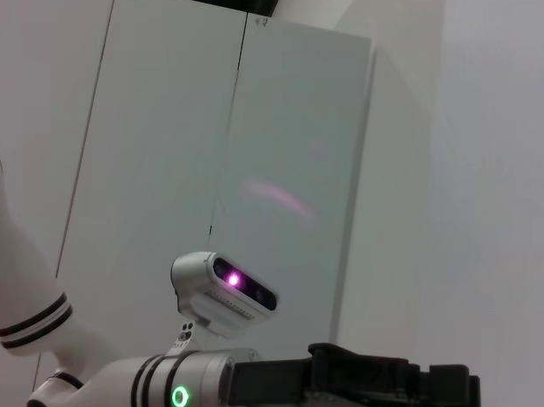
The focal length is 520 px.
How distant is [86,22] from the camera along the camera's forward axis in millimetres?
1392

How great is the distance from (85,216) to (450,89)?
929 millimetres

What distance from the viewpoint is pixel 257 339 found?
54.27 inches

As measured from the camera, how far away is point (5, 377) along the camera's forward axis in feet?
4.404

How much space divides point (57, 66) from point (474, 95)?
3.379 feet

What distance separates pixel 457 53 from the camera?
3.210ft

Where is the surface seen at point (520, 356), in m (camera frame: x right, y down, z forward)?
(0.330, 0.204, 0.703)

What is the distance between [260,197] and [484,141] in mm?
677

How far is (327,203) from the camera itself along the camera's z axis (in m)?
1.427

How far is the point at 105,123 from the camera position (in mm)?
1385

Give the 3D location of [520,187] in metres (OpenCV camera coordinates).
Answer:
(0.356, -0.024, 0.754)

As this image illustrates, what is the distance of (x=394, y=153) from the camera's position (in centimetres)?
121.6

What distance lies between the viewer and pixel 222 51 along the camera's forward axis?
1.431 meters

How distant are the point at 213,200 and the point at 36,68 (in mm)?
563

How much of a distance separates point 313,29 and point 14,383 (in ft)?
3.957

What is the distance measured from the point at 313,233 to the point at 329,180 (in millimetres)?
152

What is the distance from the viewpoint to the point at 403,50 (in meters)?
1.267

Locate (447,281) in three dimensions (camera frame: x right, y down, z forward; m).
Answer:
(0.299, 0.133, 0.893)

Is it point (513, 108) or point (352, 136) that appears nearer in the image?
point (513, 108)
